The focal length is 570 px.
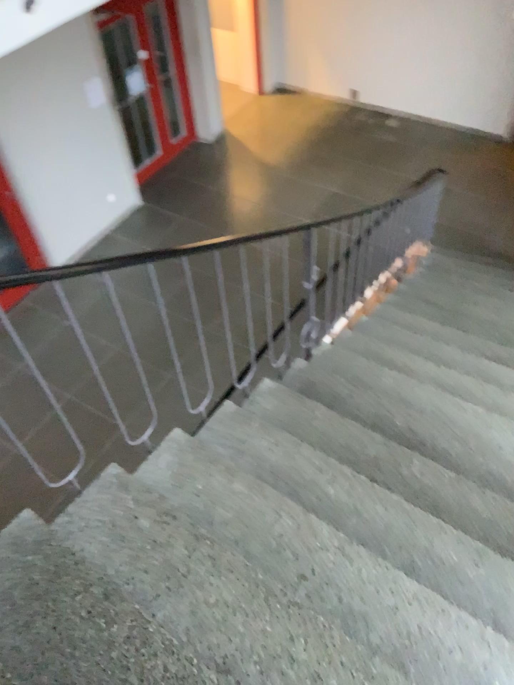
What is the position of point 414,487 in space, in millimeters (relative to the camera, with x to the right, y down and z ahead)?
(648, 618, 2336)

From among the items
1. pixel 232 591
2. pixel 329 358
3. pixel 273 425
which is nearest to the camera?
pixel 232 591

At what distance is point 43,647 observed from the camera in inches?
56.6

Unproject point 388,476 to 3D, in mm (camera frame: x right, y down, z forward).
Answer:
(550, 585, 2381)

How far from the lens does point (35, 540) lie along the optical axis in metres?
1.64

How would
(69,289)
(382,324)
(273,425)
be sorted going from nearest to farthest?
(69,289), (273,425), (382,324)

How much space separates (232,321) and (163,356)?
393 mm

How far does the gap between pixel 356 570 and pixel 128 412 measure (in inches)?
35.4

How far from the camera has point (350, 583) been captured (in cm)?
181

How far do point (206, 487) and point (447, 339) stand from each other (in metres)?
2.39

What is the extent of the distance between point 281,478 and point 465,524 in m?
0.73

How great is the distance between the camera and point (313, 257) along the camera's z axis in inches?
107

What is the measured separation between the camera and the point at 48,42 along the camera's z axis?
1.90 metres

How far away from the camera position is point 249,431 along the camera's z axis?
2.41 m

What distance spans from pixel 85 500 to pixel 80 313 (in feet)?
2.19

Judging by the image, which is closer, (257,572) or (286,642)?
(286,642)

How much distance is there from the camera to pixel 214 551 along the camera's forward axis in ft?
5.77

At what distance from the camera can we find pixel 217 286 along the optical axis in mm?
2033

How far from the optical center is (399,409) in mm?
2875

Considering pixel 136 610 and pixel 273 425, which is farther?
pixel 273 425

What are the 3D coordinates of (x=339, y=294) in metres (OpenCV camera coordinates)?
(0.48, -0.23, 3.24)

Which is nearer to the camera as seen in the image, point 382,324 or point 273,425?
point 273,425

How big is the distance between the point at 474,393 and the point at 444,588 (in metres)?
1.50
